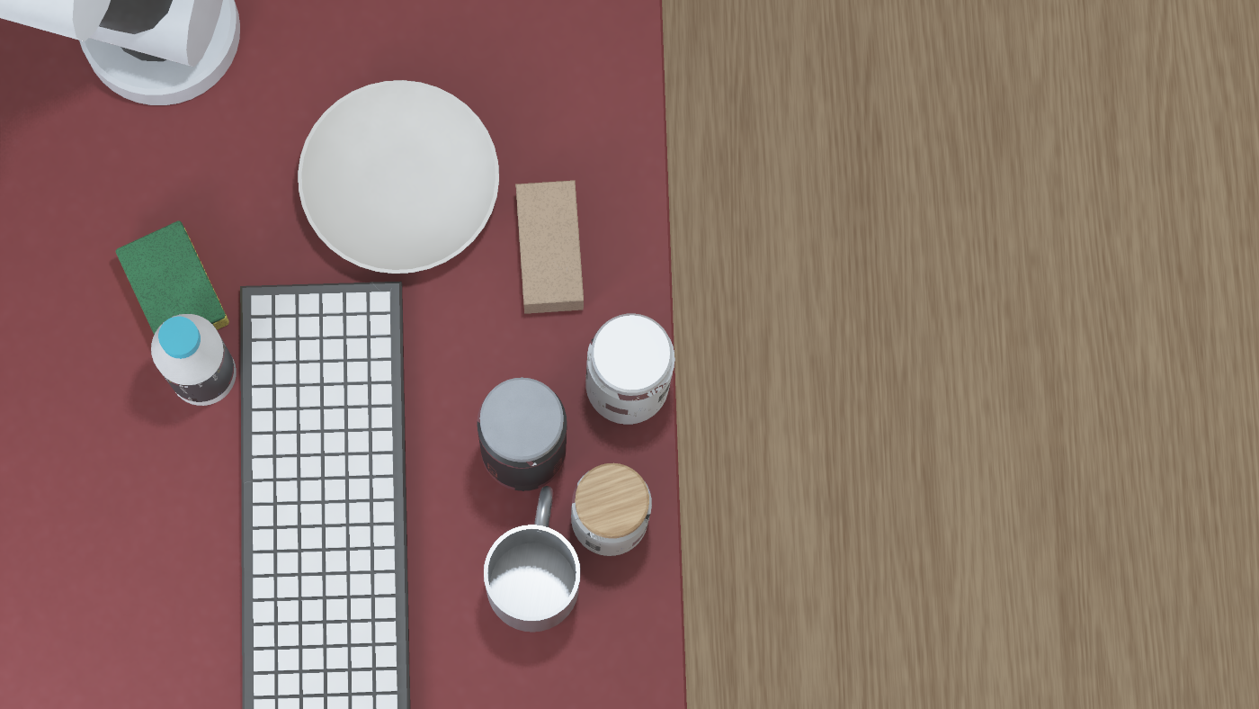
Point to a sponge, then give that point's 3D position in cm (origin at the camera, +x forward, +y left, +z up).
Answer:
(170, 277), at (201.8, 36.7, 6.1)

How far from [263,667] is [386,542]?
135mm

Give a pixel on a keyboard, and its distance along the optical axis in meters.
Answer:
(324, 498), 2.000 meters

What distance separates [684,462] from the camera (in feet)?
9.57

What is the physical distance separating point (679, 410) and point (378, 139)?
92.7 centimetres

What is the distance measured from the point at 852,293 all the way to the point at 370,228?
1.02 meters

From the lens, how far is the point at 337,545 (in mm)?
1989

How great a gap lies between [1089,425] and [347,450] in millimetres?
1202

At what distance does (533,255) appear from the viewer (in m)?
2.03

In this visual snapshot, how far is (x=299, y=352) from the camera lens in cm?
202.4

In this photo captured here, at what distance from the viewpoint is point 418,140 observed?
2.08 metres

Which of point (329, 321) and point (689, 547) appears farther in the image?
point (689, 547)

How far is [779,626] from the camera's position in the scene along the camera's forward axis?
113.33 inches

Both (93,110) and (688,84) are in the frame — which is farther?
(688,84)

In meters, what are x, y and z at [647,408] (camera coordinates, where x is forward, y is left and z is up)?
(1.983, -0.014, -0.043)

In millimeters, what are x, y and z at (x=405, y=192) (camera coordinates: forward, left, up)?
(2065, 184, 133)

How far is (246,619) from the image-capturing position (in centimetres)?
197.8

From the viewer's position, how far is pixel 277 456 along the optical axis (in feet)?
6.58
